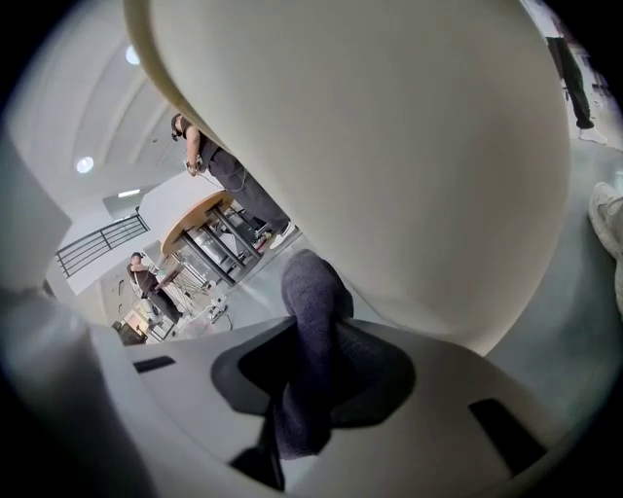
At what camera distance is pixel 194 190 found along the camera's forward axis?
3.08 m

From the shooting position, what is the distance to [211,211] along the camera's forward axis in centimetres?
133.9

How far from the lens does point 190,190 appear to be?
10.034 feet

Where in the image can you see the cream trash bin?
[389, 146]

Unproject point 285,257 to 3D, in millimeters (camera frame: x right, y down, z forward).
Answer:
(-178, 88, 945)

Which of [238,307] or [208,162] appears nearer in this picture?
[238,307]

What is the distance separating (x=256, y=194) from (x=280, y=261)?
1.925ft

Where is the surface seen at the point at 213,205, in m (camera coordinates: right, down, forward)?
(-0.996, -0.383, 1.287)

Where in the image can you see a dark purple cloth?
(310,388)

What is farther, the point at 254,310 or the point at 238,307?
the point at 238,307

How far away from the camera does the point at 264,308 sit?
576 millimetres

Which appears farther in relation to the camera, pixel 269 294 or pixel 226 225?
pixel 226 225

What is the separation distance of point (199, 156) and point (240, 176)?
1.504ft

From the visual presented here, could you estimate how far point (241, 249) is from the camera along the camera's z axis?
80.57 inches

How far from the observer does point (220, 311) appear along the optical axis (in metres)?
0.91

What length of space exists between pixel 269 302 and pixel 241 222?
68.68 inches

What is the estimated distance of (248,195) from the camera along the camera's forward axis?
109.1 cm

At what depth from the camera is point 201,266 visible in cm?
213.2

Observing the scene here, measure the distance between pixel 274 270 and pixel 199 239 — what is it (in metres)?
1.97
